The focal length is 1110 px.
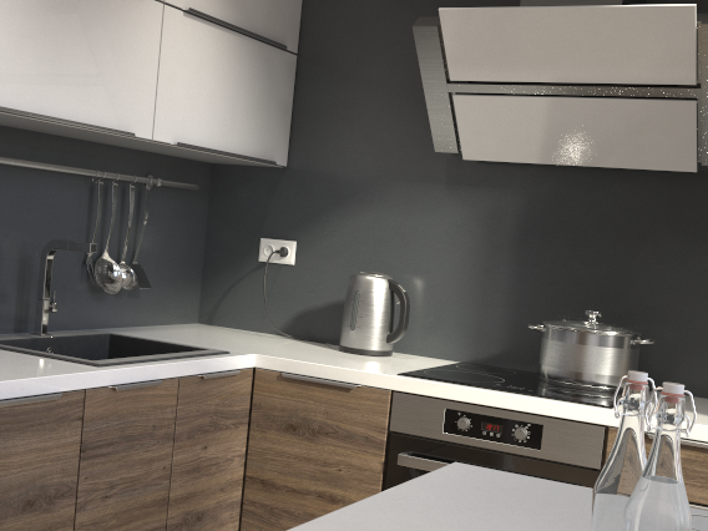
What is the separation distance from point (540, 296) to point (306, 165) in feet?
3.14

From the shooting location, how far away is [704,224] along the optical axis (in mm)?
3361

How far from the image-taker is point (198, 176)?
402 centimetres

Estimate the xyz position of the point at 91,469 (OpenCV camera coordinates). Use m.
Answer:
(-0.64, 0.50, 2.64)

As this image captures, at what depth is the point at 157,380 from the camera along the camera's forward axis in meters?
2.85

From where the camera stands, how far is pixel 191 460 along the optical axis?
304 cm

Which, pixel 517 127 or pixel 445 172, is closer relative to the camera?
pixel 517 127

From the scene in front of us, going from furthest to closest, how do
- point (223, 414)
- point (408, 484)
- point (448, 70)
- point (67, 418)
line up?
1. point (448, 70)
2. point (223, 414)
3. point (67, 418)
4. point (408, 484)

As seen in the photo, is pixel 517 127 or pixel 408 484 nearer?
pixel 408 484

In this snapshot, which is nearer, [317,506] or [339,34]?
[317,506]

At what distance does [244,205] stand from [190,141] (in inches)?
26.6

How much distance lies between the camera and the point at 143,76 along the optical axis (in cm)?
314

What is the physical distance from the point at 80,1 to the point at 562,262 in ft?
5.47

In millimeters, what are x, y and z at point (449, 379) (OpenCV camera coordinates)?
(266, 320, 3120)

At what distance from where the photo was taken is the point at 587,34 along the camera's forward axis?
3.16 metres

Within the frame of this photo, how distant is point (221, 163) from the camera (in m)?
4.07

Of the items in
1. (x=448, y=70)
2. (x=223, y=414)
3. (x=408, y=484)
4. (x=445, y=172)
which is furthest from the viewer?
(x=445, y=172)

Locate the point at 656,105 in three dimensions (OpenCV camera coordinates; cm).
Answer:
(85, -45, 322)

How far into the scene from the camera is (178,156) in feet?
12.6

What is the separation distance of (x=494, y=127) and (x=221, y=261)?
1.17 m

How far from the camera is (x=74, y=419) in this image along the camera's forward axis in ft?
8.39

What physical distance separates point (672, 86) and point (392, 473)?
1331 mm

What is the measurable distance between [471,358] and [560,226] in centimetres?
51
